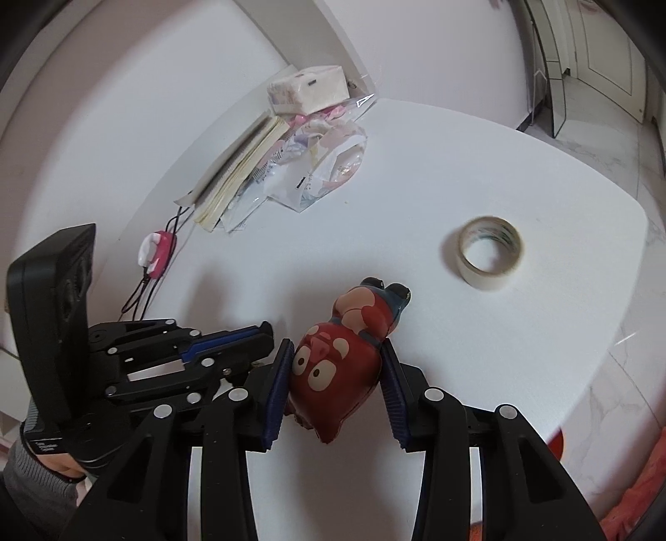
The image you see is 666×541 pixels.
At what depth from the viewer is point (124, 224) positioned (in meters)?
0.384

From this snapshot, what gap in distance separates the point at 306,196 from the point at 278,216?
0.049 metres

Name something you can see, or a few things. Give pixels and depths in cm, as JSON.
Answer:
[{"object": "tape roll", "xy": [491, 251], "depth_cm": 15.0}, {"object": "tissue pack", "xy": [308, 90], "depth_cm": 29.3}]

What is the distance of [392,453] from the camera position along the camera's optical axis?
5.08 inches

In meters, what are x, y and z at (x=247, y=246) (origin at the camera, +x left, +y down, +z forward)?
(0.099, -0.042, 0.291)

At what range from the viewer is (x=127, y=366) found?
11.8 centimetres

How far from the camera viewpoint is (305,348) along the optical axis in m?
0.106

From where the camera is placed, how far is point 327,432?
9.4cm

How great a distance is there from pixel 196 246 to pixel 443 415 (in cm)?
40.3

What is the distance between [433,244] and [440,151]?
112 mm

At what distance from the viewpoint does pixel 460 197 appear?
183 millimetres

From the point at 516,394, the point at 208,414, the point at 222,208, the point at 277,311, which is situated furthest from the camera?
the point at 222,208

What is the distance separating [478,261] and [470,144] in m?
0.136

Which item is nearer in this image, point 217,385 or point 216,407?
point 216,407

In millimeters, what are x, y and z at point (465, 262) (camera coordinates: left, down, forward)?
(-82, -12, 142)

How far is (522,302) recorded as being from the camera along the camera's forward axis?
130 mm

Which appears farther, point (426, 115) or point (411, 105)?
point (411, 105)

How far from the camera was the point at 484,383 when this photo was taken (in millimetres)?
123
